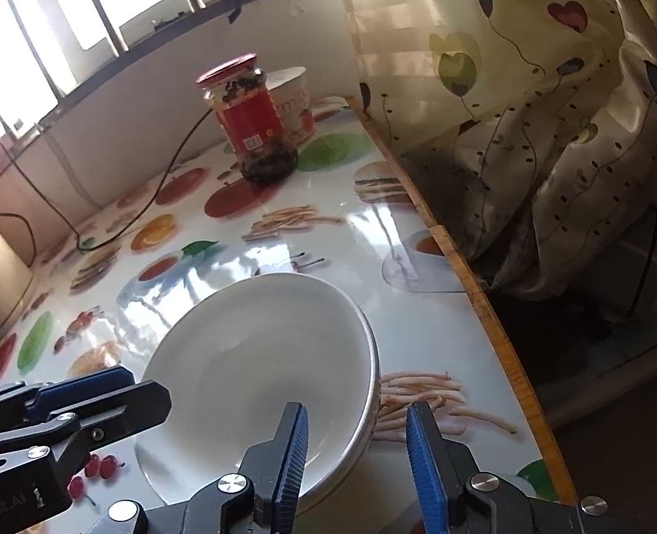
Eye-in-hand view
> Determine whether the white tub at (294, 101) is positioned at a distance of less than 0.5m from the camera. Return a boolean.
True
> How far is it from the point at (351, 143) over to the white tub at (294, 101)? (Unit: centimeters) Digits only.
8.8
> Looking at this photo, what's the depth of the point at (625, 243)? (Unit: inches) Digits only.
15.1
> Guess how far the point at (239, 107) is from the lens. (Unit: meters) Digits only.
0.329
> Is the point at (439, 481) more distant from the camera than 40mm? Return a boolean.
True
